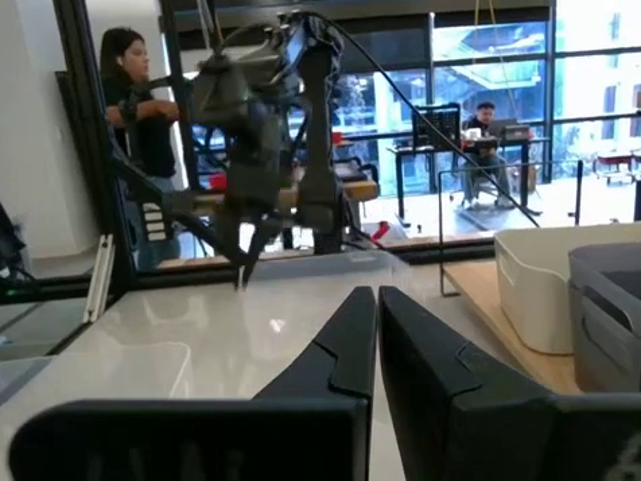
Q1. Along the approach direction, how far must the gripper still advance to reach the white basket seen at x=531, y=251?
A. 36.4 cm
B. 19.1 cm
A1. A. 36.4 cm

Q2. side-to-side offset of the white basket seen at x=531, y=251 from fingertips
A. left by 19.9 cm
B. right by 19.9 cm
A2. B. right by 19.9 cm

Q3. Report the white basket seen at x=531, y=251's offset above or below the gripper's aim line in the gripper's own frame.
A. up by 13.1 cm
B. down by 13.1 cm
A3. B. down by 13.1 cm

